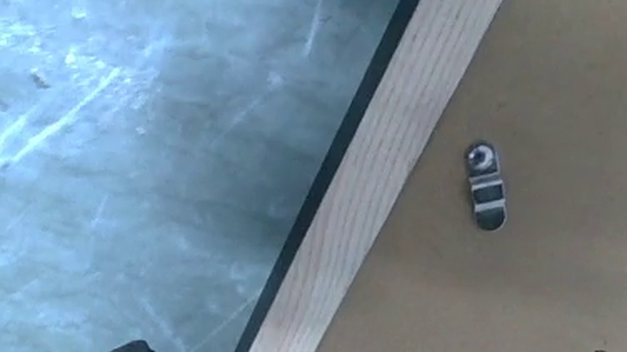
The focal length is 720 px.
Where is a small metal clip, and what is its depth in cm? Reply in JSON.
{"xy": [489, 184], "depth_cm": 18.4}
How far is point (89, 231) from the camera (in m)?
0.182
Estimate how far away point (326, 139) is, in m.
0.175
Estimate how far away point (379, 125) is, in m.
0.174
